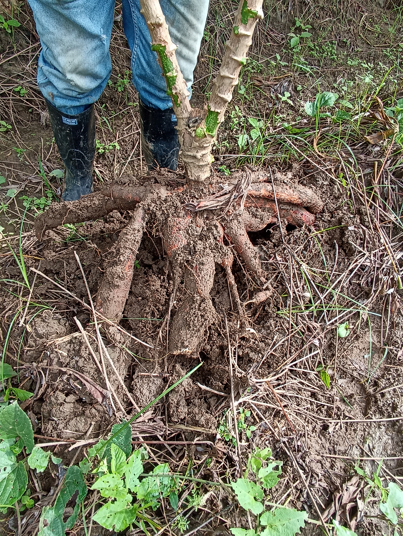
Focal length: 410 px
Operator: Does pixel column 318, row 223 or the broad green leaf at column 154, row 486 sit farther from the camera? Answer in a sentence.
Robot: Of pixel column 318, row 223 and the broad green leaf at column 154, row 486, the one sitting further away is pixel column 318, row 223.
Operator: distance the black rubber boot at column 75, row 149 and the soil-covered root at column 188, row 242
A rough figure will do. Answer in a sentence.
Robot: The actual distance between the black rubber boot at column 75, row 149 and the soil-covered root at column 188, row 242 is close to 0.48 m.
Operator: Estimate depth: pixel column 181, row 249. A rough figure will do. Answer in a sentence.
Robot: Pixel column 181, row 249 is at a depth of 0.91 m.
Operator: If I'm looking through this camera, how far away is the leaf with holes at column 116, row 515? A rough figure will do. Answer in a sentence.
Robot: The leaf with holes at column 116, row 515 has a depth from the camera of 0.69 m.
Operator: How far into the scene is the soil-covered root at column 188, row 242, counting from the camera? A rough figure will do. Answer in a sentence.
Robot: The z-distance from the camera to the soil-covered root at column 188, row 242 is 0.91 m.
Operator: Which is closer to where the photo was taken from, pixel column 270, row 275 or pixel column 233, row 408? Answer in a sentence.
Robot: The nearer to the camera, of pixel column 270, row 275 and pixel column 233, row 408, is pixel column 233, row 408.
